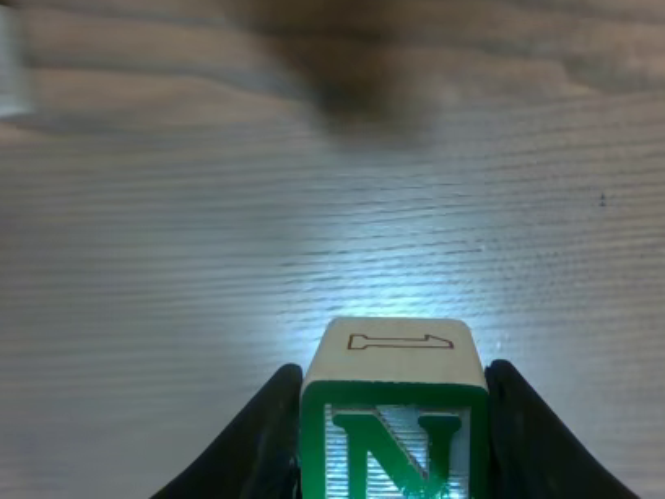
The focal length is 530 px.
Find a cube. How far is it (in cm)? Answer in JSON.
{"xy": [392, 392], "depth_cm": 7.7}
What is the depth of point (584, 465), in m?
0.060
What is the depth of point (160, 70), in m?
0.158
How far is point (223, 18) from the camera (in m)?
0.155
